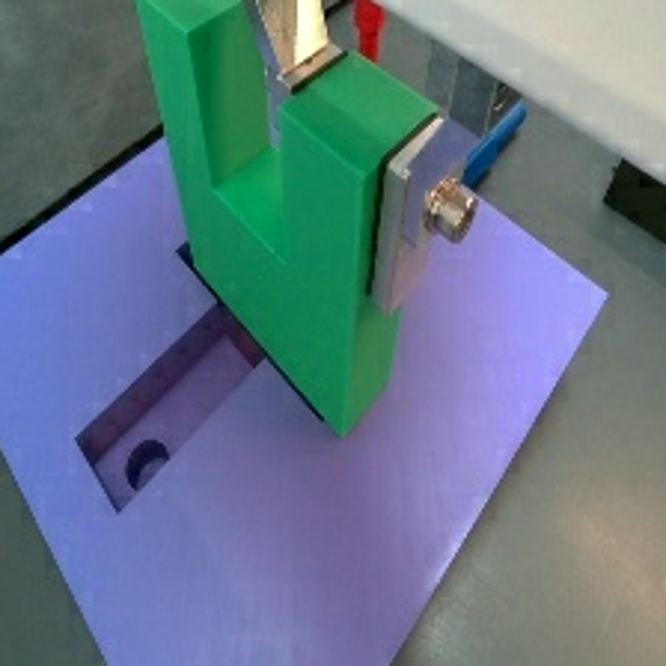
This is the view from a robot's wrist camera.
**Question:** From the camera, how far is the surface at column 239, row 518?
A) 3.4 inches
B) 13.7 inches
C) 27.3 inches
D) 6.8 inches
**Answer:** D)

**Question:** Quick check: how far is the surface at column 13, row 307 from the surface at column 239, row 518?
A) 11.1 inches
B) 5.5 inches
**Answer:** B)

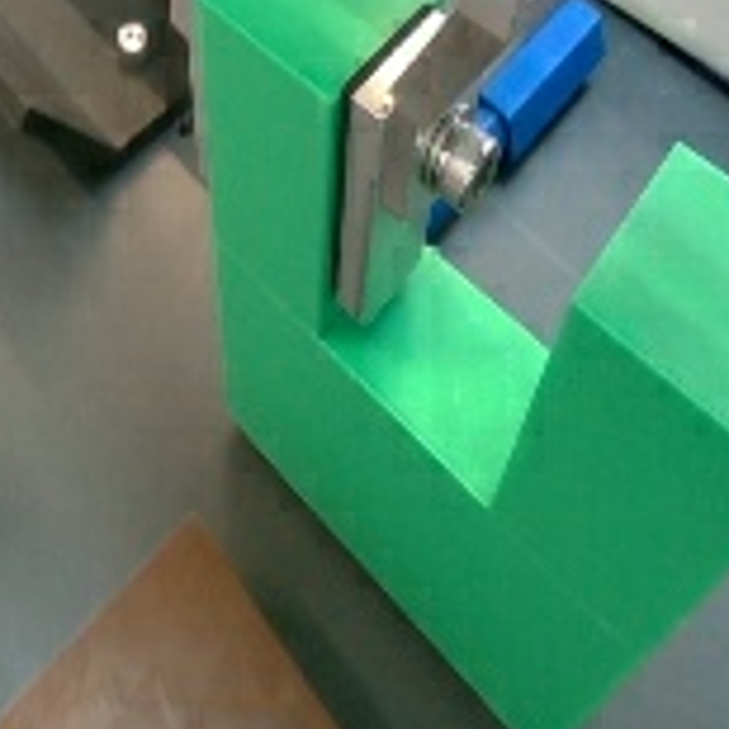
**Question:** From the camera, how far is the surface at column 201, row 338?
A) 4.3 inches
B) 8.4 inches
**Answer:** B)

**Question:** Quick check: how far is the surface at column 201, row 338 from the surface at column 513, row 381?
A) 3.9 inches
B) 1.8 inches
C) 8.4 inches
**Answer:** A)

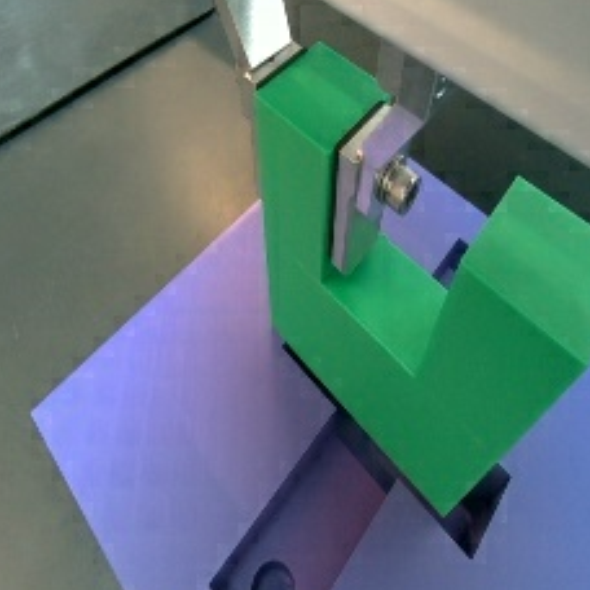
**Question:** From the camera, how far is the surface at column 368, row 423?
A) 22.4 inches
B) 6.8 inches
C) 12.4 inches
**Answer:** B)

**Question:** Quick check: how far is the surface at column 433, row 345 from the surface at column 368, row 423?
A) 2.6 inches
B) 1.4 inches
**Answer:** A)

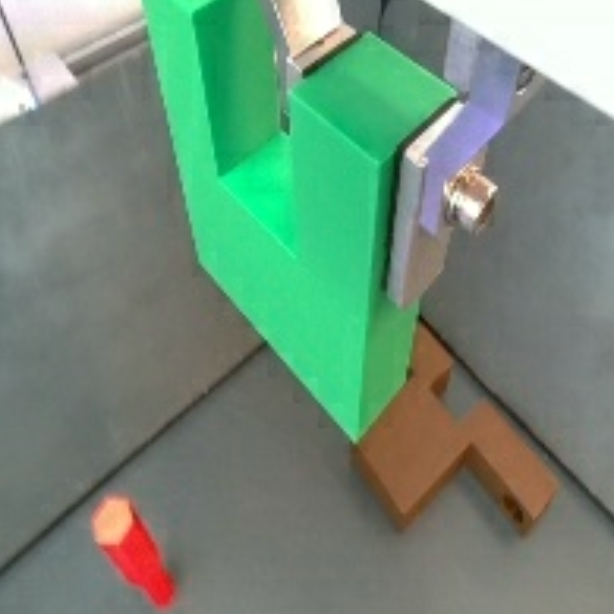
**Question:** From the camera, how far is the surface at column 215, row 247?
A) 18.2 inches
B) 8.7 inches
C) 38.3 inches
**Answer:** B)

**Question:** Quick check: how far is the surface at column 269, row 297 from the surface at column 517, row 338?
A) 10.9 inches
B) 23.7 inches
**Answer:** A)

